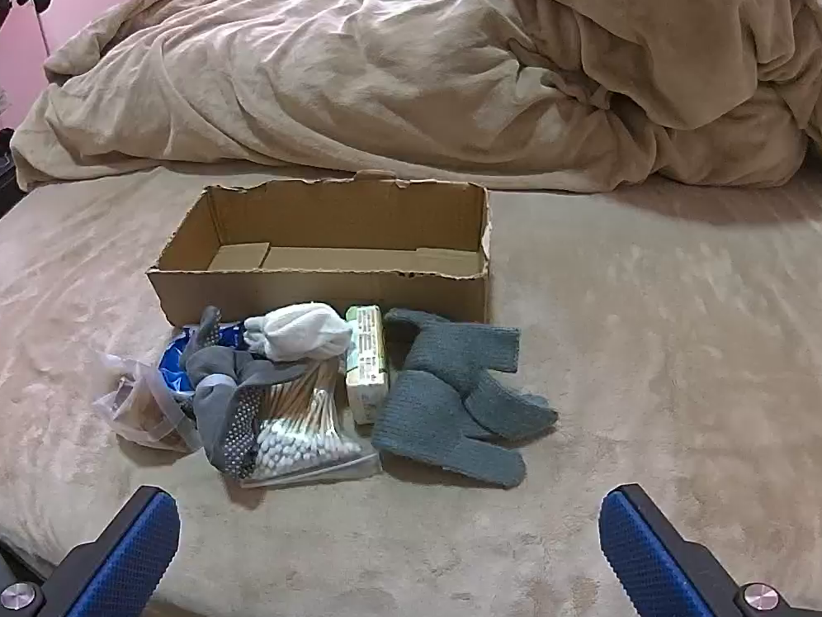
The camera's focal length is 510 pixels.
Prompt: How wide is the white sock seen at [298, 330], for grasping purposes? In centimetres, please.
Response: Approx. 3.3 centimetres.

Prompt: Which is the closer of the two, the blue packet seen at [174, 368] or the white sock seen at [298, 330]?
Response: The white sock.

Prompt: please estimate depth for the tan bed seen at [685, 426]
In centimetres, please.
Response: Approx. 30.5 centimetres.

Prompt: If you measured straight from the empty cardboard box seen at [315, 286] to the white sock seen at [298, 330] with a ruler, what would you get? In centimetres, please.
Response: Approx. 5.9 centimetres.

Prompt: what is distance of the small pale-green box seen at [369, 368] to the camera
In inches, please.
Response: Approx. 12.0 inches.

